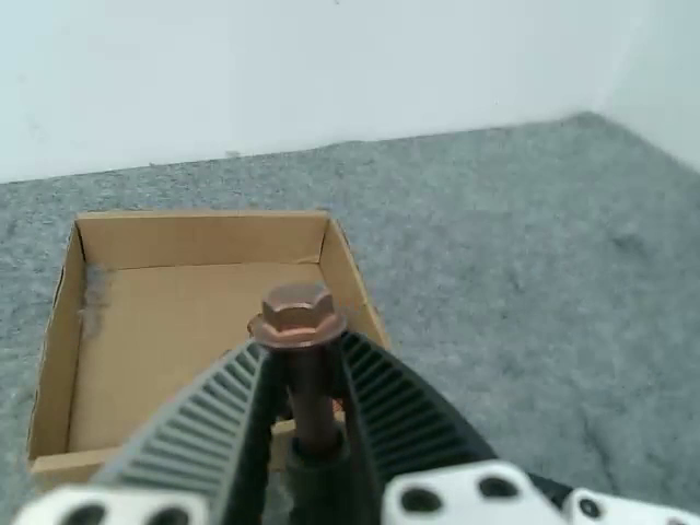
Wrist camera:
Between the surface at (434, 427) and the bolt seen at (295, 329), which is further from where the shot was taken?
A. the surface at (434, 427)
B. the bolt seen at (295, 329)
B.
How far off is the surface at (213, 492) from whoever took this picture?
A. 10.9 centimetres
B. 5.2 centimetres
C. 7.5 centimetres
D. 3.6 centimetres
C.
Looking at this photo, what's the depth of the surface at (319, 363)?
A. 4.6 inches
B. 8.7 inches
A.
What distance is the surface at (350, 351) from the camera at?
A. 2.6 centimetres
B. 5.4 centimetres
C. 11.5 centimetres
C.
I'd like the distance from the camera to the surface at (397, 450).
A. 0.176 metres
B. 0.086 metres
B.
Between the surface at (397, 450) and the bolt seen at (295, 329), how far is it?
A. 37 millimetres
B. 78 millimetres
A.
